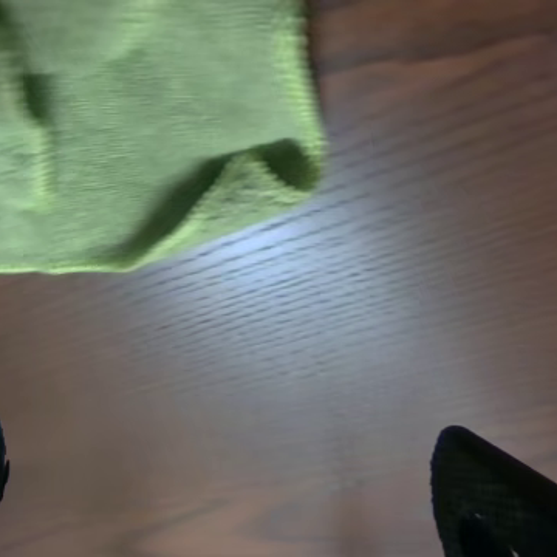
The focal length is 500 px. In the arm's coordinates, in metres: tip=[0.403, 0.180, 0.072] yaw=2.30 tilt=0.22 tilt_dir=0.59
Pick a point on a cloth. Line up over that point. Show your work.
Cloth: pixel (5, 140)
Spot straight below the gripper: (226, 225)
Gap right in the image ≈ -0.056 m
Gap up in the image ≈ 0.037 m
Image right, in the arm's axes = (cos(yaw), sin(yaw)) = (cos(2.30), sin(2.30)) = (-0.666, 0.746)
Image up, in the arm's axes = (-sin(yaw), cos(yaw)) = (-0.746, -0.666)
Move = gap right * image right + gap up * image up = -0.056 * (-0.666, 0.746) + 0.037 * (-0.746, -0.666) = (0.010, -0.066) m
Target = tip + move = (0.403, 0.180) + (0.010, -0.066) = (0.413, 0.114) m
Distance to move = sqrt(0.010^2 + (-0.066)^2) = 0.067 m
Lined up already (within 0.02 m)? 0.067 >= 0.02, so no
